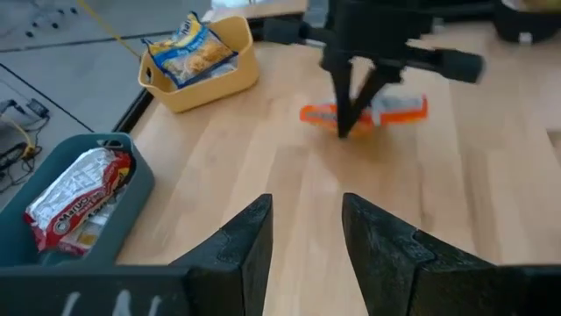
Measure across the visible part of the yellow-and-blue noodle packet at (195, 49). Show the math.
True span ≈ 11.4 cm
Edge pixels: (161, 70), (217, 37)
Span in pixels = √((217 − 161)² + (70 − 37)²) = 65 px
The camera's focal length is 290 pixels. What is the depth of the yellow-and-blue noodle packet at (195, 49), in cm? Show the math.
Depth = focal length × true span ÷ span in pixels = 290 × 11.4 ÷ 65 = 50.9 cm
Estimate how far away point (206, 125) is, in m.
0.485
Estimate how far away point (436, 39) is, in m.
0.474
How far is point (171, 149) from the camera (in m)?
0.470
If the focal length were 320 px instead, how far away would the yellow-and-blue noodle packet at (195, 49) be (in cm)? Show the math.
Depth = focal length × true span ÷ span in pixels = 320 × 11.4 ÷ 65 = 56.1 cm
